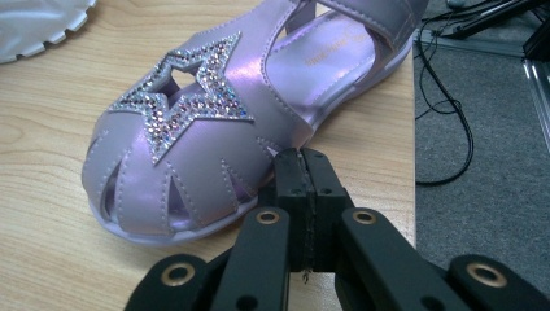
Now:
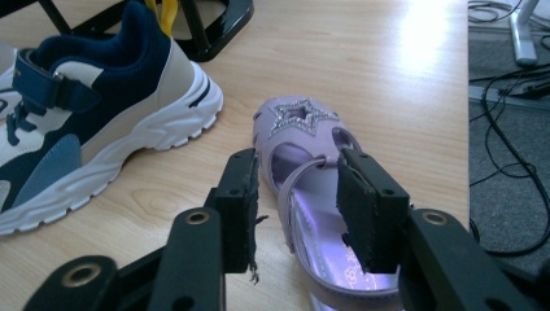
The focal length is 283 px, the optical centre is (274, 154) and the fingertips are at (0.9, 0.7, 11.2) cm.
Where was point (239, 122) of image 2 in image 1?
[126, 24]
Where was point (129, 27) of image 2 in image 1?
out of view
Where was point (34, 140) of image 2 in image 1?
out of view
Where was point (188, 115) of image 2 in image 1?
[35, 6]
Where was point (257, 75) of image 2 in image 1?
out of view
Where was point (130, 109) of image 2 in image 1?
out of view
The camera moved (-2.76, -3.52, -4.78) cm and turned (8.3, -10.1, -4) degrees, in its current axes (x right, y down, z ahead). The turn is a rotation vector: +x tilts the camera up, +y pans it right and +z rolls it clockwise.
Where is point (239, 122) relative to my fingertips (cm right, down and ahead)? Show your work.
Match in image 1: (126, 24)
Lens distortion: small
Corrected for the turn = (126, 24) rotated by (-8.3, 10.1, 4) degrees = (197, 71)
Parallax in y = 71 - 122 = -51 px
Pixels from centre = 71 - 154 = -83 px
Depth = (focal length * move down - pixels from centre * move ahead) / parallax = (283 * (-3.52) - (-83) * (-4.78)) / (-51) = (-996.16 - 396.74) / (-51) = -1392.9 / (-51) = 27.3 cm
Right of the camera = (x - centre x) * depth / focal length = (239 - 274) * 27.3 / 283 = -3.4 cm
Down from the camera = (y - centre y) * depth / focal length = (122 - 154) * 27.3 / 283 = -3.1 cm
Offset = (right, down, depth) - fingertips = (-3.4, -3.1, 27.3) - (0.9, 0.7, 11.2) = (-4.3, -3.8, 16.1) cm
Is that point where the fingertips would close? no
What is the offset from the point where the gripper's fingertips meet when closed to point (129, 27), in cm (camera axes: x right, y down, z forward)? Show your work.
Match in image 1: out of view, so can't triangulate
Estimated depth ≈ 22.3 cm
Right of the camera ≈ -11.6 cm
Down from the camera ≈ -10.1 cm
Offset = (right, down, depth) - fingertips = (-11.6, -10.1, 22.3) - (0.9, 0.7, 11.2) = (-12.5, -10.8, 11.1) cm
Is that point where the fingertips would close? no
